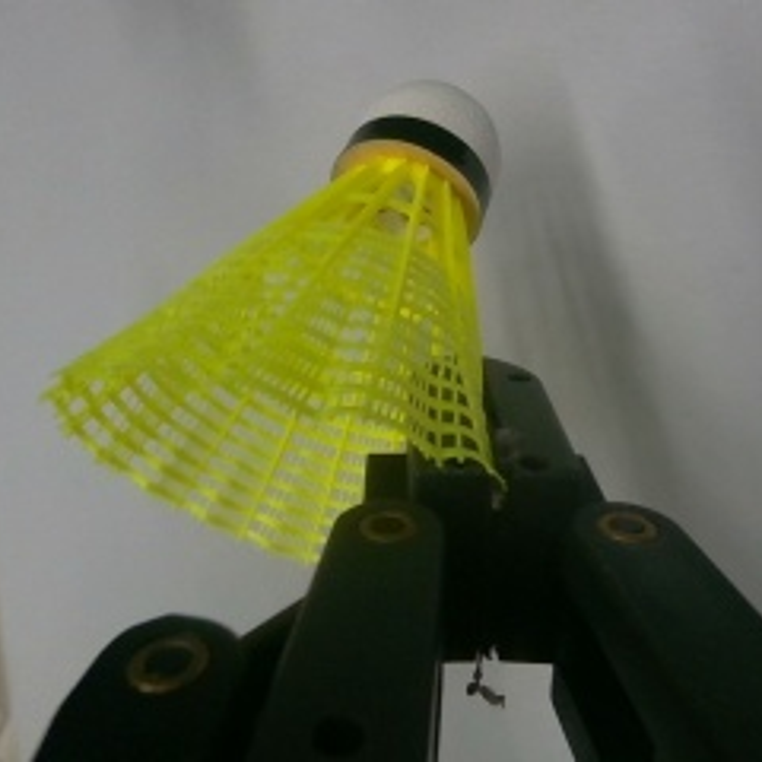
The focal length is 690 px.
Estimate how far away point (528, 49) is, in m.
0.170
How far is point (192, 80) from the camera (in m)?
0.201
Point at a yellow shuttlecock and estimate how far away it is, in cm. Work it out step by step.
Pixel: (300, 366)
Endpoints: (248, 238), (435, 458)
Span in pixels = √((435 − 248)² + (458 − 238)²) = 289 px
Actual span ≈ 3.5 cm
Distance from the camera = focal length × actual span ÷ span in pixels = 690 × 3.5 ÷ 289 = 8.4 cm
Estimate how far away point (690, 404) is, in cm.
14.9
